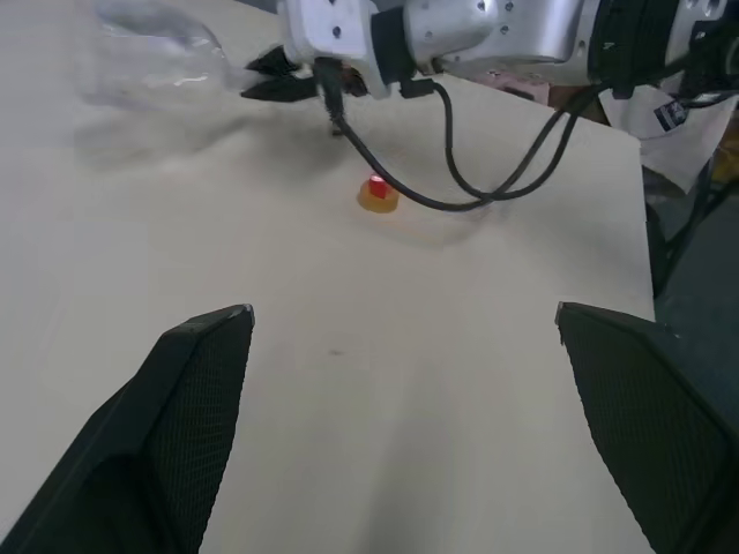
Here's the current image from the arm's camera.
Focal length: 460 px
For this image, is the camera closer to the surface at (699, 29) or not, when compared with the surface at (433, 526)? No.
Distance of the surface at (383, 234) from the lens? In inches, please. 12.6 in.
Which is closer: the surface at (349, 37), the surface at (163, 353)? The surface at (163, 353).
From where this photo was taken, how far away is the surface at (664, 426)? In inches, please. 2.7 in.
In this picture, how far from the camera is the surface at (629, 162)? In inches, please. 20.0 in.
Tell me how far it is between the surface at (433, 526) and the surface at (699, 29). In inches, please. 11.4 in.
